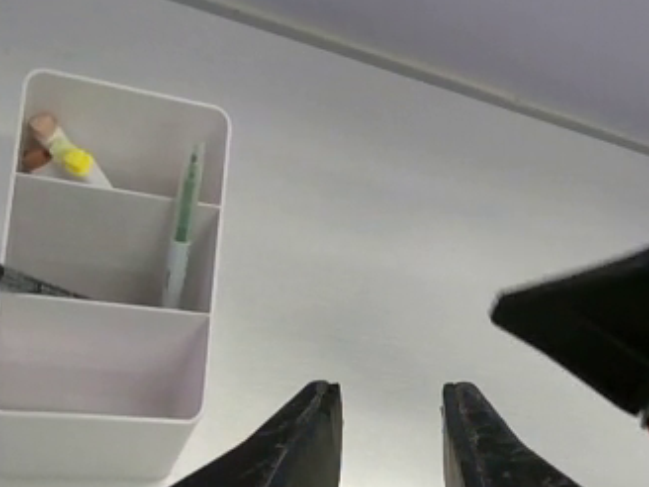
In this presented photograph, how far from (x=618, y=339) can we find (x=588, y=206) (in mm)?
412

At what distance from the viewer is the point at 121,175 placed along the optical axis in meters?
0.438

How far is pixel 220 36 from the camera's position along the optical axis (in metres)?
0.655

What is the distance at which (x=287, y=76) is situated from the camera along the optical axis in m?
0.653

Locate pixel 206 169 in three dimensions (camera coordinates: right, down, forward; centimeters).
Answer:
(-6.1, -3.9, 42.7)

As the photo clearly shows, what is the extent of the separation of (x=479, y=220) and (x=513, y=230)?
32 mm

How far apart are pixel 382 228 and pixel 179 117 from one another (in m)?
0.210

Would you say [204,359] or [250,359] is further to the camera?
[250,359]

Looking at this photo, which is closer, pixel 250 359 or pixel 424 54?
pixel 250 359

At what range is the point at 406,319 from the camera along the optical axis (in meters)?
0.535

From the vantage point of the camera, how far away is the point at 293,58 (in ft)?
2.202

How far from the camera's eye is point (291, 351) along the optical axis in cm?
48.9

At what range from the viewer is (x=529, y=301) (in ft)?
1.075

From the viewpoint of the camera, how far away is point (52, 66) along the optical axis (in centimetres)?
57.1

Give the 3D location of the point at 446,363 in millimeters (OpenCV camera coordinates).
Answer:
(84, 82, 523)

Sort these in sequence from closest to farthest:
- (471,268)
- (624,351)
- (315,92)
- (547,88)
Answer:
(624,351) → (471,268) → (315,92) → (547,88)

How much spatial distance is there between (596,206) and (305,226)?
0.973 ft

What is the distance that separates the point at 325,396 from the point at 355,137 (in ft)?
1.690

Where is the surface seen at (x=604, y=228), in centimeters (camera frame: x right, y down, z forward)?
(25.2, -1.4, 67.8)

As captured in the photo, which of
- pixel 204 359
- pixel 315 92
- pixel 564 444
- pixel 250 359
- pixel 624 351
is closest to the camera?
pixel 624 351

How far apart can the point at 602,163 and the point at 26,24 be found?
0.509 metres

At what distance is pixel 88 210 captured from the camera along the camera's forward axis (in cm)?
39.4

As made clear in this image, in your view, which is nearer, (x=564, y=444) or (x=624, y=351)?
(x=624, y=351)
